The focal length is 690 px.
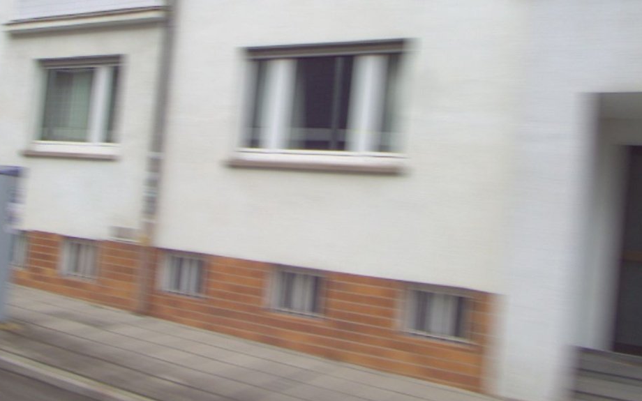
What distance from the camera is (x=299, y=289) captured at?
26.5 feet

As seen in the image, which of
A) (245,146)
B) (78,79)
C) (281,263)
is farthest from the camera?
(78,79)

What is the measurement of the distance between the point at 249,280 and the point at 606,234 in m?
3.98

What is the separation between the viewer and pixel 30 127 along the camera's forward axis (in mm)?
10244

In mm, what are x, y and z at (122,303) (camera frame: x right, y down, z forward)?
(-2702, 1337, 9051)

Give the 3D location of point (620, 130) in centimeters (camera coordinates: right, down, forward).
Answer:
(316, -71, 778)

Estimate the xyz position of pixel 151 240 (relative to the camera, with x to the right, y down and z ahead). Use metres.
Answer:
(-2.26, 0.51, 8.91)

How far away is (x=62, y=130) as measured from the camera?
10.4 metres

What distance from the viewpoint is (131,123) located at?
930cm

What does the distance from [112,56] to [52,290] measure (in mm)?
3355

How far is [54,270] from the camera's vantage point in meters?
9.65

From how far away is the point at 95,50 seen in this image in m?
9.70

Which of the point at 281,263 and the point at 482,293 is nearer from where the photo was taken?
the point at 482,293

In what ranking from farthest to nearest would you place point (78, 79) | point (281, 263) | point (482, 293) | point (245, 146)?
point (78, 79) > point (245, 146) > point (281, 263) > point (482, 293)

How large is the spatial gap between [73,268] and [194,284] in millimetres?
2077

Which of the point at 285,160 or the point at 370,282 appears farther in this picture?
the point at 285,160

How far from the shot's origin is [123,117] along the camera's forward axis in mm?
9354

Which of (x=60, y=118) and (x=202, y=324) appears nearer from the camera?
(x=202, y=324)

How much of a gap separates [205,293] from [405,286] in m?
2.56

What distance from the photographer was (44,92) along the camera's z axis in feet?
34.1

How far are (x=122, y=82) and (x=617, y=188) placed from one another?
248 inches

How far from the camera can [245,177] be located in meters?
8.42

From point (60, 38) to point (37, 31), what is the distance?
1.39 ft
